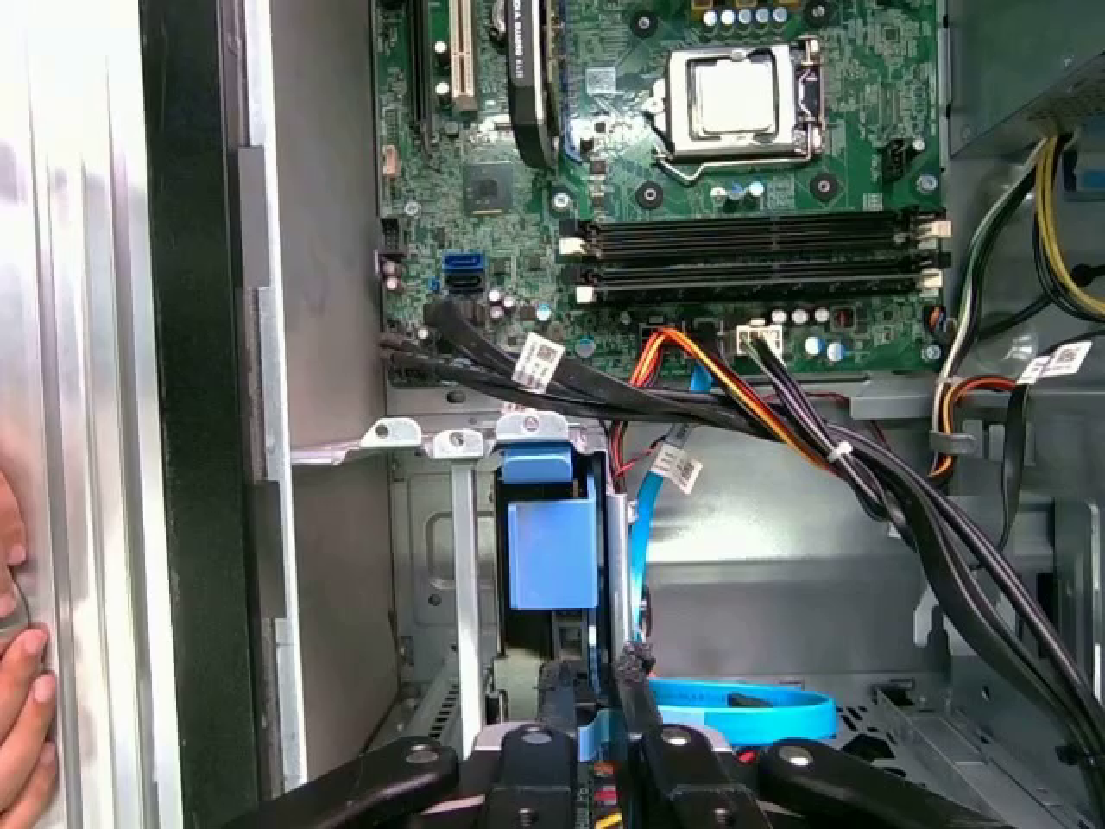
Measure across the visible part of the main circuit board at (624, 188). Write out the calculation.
True size ≈ 24.3 cm
Edges: (380, 188), (938, 188)
Apparent size = 938 − 380 = 558 px
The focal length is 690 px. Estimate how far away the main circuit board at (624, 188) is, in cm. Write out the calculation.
Depth = focal length × true size / apparent size = 690 × 24.3 / 558 = 30.0 cm
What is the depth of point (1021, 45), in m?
0.251
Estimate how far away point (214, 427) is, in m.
0.151
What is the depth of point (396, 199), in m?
0.305
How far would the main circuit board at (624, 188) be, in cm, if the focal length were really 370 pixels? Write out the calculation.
Depth = focal length × true size / apparent size = 370 × 24.3 / 558 = 16.1 cm
